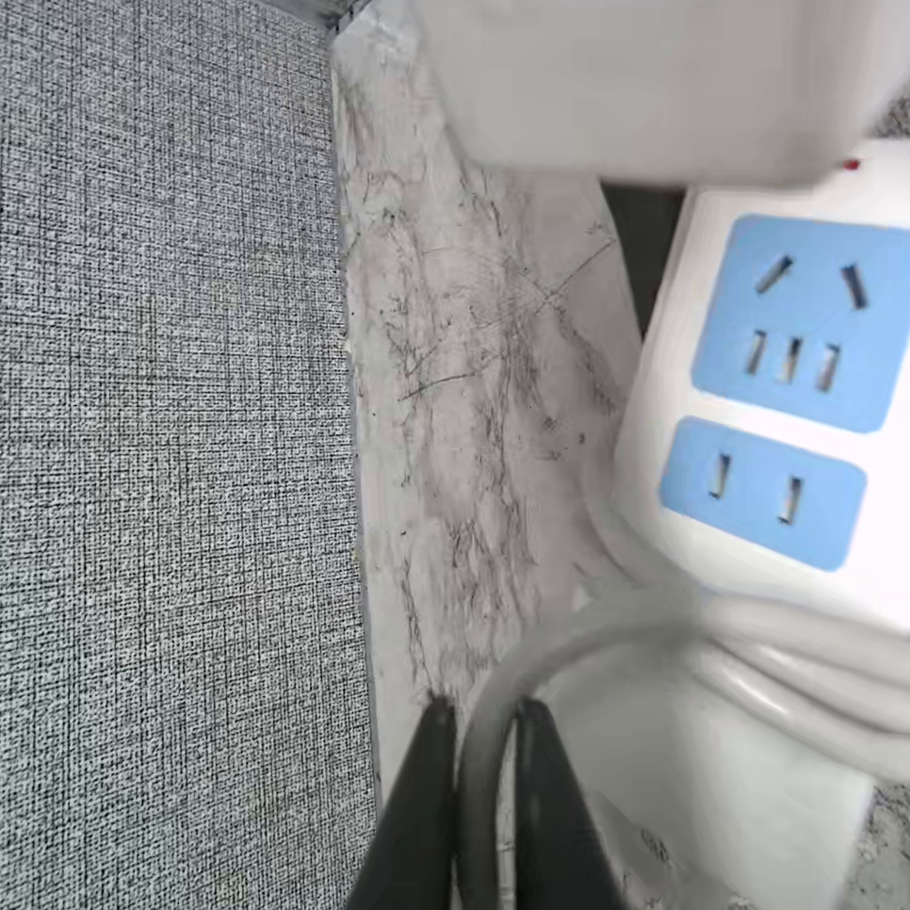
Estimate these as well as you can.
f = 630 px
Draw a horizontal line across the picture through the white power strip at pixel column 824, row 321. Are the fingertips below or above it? In the picture, the fingertips are below the white power strip at pixel column 824, row 321.
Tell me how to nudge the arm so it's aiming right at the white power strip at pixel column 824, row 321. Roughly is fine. Slide 0.06 m to the right and 0.05 m up.
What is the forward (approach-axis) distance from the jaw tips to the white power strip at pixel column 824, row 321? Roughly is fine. Estimated 0.04 m.
